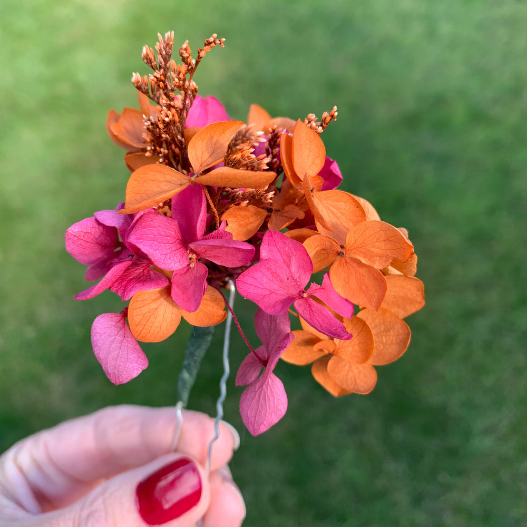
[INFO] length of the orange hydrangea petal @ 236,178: 17 millimetres
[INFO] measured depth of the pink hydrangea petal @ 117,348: 120 millimetres
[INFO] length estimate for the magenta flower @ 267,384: 29 millimetres
